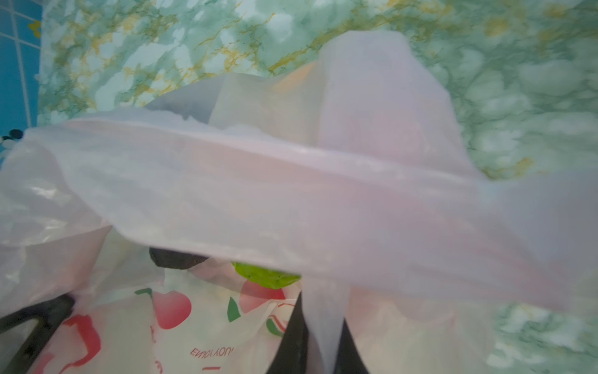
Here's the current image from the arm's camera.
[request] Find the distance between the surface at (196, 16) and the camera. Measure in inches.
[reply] The surface at (196, 16) sits about 10.2 inches away.
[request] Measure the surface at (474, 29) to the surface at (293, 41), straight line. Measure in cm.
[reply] About 15.8 centimetres apart.
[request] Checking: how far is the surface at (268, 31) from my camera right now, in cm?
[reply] It's 22.5 centimetres away.
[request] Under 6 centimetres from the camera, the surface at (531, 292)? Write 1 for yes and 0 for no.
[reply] 0
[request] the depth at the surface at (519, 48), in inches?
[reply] 6.1 inches, roughly.
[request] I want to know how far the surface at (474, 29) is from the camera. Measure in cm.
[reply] The depth is 16.5 centimetres.
